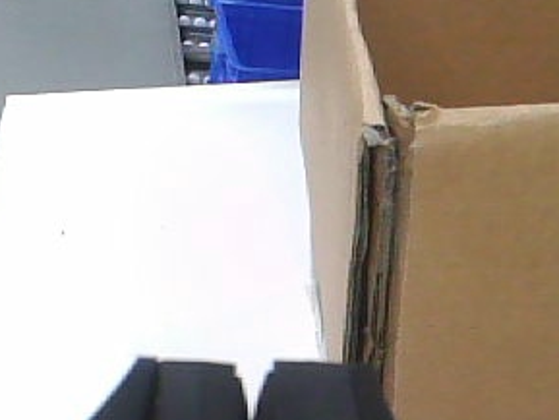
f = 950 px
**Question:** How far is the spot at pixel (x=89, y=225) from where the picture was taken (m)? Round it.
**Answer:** Around 0.68 m.

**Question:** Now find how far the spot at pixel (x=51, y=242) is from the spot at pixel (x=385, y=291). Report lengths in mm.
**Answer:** 406 mm

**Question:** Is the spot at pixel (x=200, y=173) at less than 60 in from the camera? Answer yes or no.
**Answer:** yes

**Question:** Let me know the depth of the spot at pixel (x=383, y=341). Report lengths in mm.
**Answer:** Roughly 314 mm.

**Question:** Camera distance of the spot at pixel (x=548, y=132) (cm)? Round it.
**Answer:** The camera is 27 cm from the spot at pixel (x=548, y=132).

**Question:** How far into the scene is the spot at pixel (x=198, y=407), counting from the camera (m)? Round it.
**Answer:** Looks like 0.10 m.

